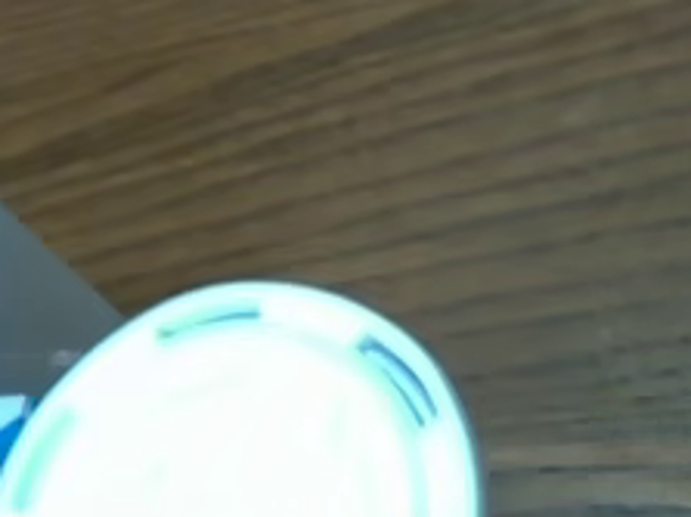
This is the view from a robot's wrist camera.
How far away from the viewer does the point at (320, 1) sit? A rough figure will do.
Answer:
About 11 in
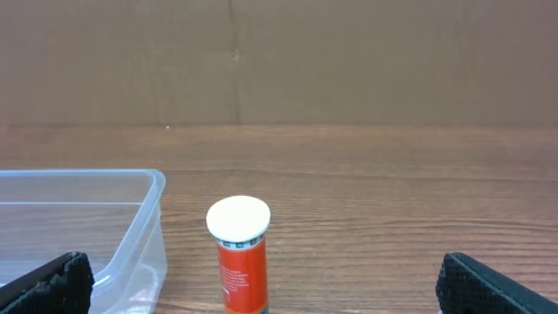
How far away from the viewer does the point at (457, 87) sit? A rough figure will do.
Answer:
About 23 in
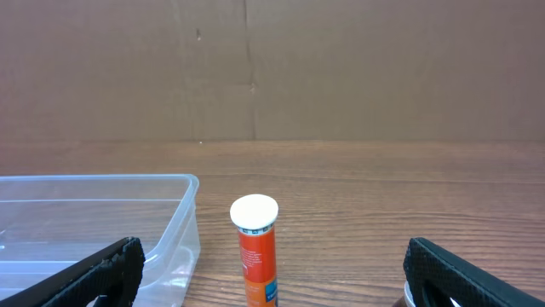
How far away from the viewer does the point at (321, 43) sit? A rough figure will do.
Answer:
About 21 in
